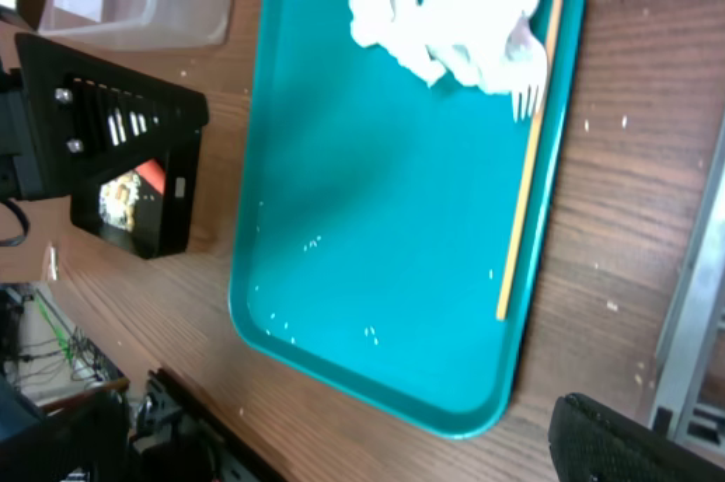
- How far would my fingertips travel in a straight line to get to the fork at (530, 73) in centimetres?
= 27.4
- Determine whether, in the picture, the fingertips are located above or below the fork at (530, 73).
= below
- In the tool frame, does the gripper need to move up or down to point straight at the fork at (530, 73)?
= up
